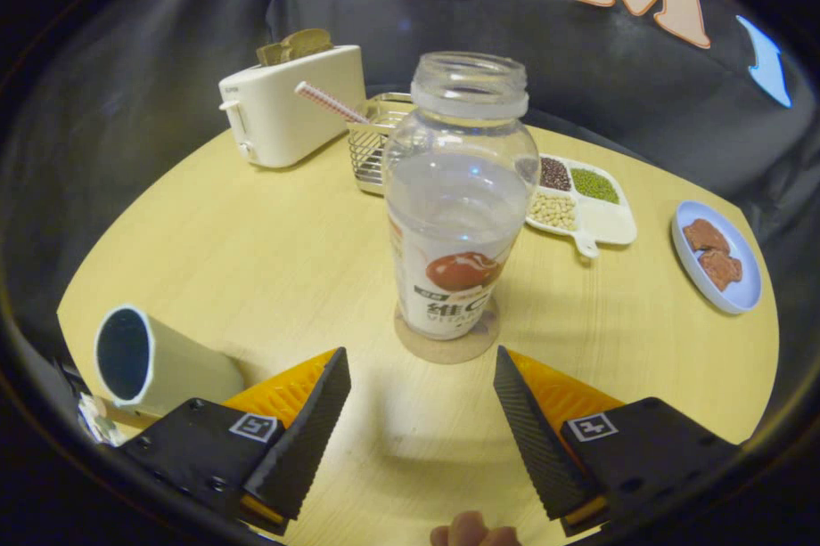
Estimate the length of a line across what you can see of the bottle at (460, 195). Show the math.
Real size ~ 5.4 cm
Edges: (385, 200), (536, 191)
Apparent size = sqrt((536 - 385)**2 + (200 - 191)**2) = 151 px
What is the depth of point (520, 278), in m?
0.246
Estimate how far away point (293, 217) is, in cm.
30.1
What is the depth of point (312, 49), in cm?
30.8
